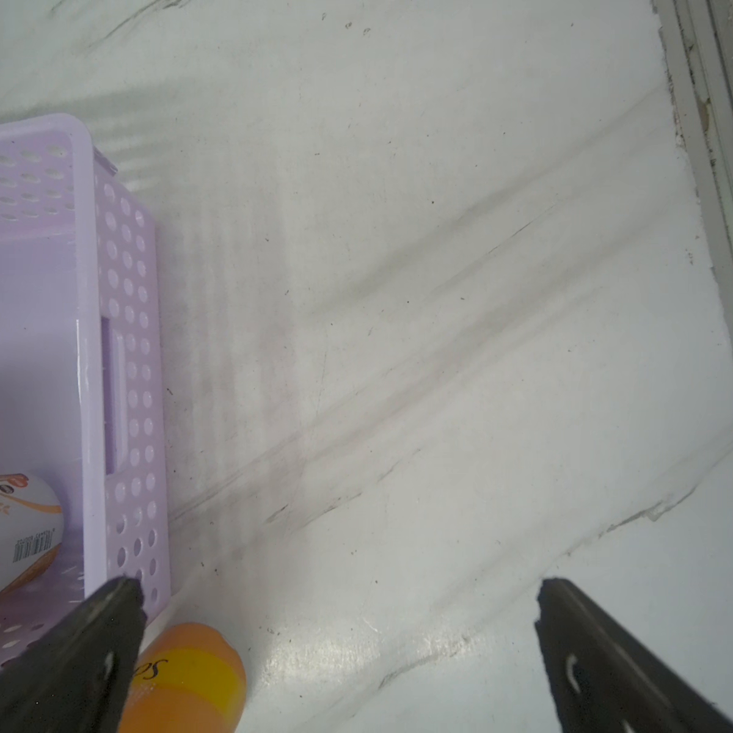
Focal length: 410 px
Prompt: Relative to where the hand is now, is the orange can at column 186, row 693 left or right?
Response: The answer is left.

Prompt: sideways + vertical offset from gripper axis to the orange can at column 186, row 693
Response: It's 7.3 centimetres to the left and 12.9 centimetres down.

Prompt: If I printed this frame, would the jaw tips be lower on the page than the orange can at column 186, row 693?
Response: No.

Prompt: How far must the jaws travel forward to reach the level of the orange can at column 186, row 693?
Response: Roughly 4.6 centimetres ahead of the tips.

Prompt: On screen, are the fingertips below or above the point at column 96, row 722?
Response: In the 2D image, the fingertips are above the point at column 96, row 722.

